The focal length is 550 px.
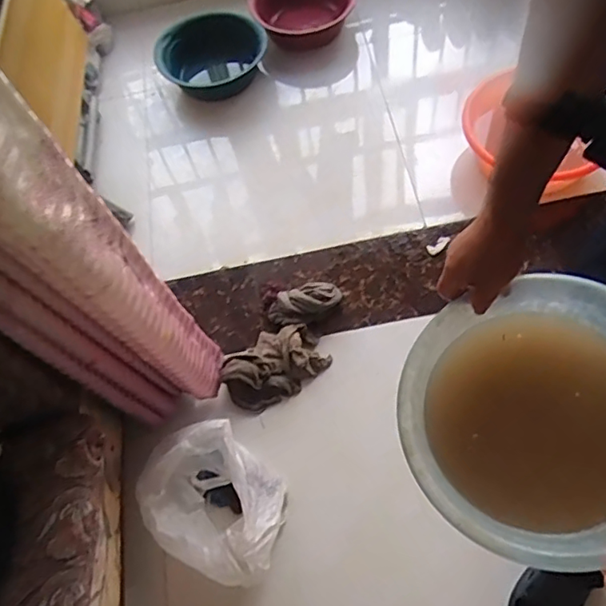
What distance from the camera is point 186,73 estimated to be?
78.06 inches

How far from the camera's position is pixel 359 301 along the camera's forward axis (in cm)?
147.6

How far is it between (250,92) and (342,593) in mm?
1840

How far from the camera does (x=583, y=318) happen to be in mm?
643

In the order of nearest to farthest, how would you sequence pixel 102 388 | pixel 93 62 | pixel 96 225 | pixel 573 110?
1. pixel 573 110
2. pixel 96 225
3. pixel 102 388
4. pixel 93 62

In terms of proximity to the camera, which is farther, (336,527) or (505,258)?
(336,527)

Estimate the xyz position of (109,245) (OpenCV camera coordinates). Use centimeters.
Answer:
(-30.2, -8.9, 85.4)

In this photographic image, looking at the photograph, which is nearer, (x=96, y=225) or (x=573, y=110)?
(x=573, y=110)

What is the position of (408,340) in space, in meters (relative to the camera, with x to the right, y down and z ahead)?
(0.268, 0.097, 1.397)

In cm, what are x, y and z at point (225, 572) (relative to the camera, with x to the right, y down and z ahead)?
(-16.1, 55.7, 113.1)

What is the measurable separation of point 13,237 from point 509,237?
60.3 centimetres

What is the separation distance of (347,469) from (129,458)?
0.499 metres

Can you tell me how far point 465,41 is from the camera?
101.74 inches

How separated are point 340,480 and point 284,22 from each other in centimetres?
162.8

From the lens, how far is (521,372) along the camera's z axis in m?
0.698

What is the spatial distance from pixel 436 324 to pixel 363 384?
2.346 feet

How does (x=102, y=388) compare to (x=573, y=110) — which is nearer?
(x=573, y=110)

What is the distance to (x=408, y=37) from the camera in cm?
247.5

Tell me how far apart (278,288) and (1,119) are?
3.135ft

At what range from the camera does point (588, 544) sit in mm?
550

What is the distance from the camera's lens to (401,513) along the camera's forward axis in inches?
49.43

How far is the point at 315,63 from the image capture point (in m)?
2.095

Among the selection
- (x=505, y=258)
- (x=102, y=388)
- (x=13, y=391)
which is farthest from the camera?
(x=102, y=388)
